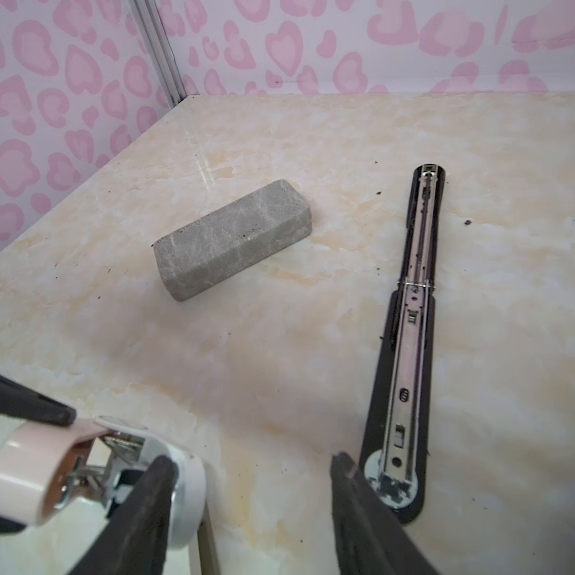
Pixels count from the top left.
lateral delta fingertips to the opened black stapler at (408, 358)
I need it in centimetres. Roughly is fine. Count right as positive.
+11
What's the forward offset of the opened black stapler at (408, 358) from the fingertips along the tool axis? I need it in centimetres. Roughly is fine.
10
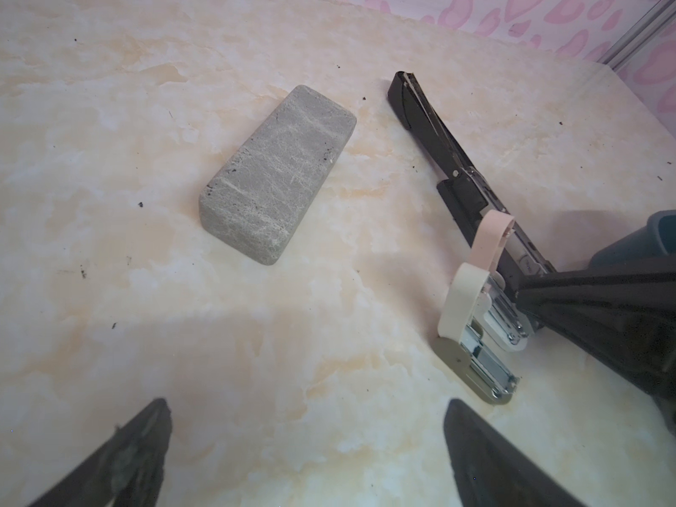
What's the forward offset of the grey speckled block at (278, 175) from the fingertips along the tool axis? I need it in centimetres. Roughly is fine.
15
